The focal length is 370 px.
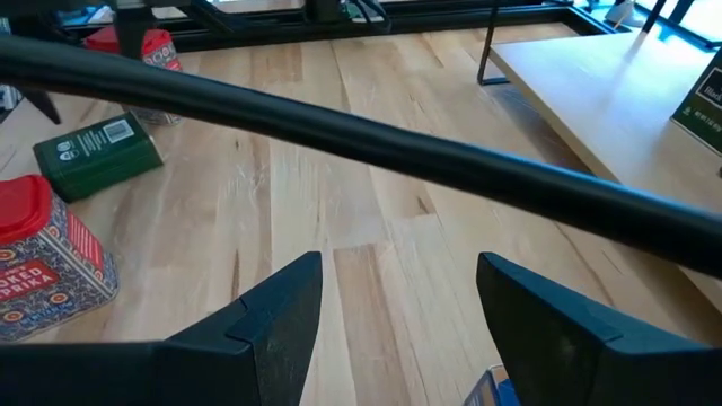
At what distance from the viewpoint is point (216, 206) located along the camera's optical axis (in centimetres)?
30.0

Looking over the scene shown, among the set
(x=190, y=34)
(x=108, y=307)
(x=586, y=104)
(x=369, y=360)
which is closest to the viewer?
(x=369, y=360)

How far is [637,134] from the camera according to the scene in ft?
0.957

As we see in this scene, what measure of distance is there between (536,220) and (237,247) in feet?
0.765

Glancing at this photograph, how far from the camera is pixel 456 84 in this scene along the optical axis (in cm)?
43.4

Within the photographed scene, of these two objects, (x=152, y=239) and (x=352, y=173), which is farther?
(x=352, y=173)

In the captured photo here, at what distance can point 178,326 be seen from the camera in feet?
0.753

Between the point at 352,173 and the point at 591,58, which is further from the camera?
the point at 591,58

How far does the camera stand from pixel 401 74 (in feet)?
1.473

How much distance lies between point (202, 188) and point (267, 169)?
58mm

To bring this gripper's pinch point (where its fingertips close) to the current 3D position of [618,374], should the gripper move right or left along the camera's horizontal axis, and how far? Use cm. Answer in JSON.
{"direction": "right", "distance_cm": 2.7}

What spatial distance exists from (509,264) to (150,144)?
0.322 meters

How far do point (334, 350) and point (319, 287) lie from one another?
0.446 feet

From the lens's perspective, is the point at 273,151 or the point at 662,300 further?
the point at 273,151

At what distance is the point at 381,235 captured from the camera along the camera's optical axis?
0.280 metres

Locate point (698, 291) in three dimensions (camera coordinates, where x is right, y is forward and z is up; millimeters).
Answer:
(225, 245, -59)

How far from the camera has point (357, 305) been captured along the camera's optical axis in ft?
0.788

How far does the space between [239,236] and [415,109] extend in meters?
0.230

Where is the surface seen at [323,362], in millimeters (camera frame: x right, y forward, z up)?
(-26, 215, -93)

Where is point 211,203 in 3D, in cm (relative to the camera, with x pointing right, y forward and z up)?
(-13.0, 30.3, 0.1)

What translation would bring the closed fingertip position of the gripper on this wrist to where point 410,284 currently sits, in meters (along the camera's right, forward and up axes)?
(0.019, 0.141, -0.036)

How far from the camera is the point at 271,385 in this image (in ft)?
0.215

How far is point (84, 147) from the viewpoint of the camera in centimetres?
30.4

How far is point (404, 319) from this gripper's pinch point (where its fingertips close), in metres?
0.136

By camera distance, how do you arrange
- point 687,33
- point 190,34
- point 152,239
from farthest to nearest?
1. point 687,33
2. point 190,34
3. point 152,239

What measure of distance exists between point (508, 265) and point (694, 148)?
292 millimetres

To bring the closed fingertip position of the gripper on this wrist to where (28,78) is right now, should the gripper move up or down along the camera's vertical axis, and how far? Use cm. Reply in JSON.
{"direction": "up", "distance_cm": 3.6}
